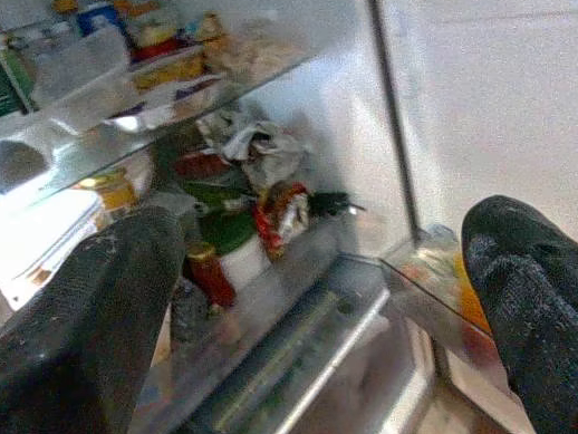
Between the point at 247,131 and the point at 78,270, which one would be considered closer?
the point at 78,270

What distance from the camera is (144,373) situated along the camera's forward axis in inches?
3.28

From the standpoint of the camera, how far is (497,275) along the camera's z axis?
0.08 metres

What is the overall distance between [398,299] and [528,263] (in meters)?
0.60

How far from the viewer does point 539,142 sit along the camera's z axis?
0.49 metres

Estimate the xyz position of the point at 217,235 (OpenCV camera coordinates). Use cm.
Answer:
(-10.5, 2.7, 66.2)

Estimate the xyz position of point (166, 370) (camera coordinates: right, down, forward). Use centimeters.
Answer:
(-15.6, 19.6, 58.2)

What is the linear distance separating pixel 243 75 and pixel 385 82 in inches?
7.44

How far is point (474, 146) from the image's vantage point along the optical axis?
55.1 cm

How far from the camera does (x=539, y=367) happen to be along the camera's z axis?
72 millimetres

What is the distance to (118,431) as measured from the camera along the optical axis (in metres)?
0.07

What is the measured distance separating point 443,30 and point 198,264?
423 millimetres

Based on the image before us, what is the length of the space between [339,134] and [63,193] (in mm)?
394

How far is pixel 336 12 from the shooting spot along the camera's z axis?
0.58m

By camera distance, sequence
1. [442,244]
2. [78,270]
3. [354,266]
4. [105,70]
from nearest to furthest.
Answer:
[78,270] → [105,70] → [442,244] → [354,266]

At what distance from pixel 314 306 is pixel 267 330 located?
0.09 meters

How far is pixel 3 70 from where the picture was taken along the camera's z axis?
0.42 metres

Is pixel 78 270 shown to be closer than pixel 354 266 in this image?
Yes

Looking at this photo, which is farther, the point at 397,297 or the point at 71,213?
the point at 397,297

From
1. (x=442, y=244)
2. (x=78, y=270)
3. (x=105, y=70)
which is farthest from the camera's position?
(x=442, y=244)

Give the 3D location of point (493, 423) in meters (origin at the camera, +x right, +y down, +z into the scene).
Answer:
(0.383, 0.386, 0.848)

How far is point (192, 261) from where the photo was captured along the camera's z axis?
0.62 meters

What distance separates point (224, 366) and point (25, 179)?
0.37 m
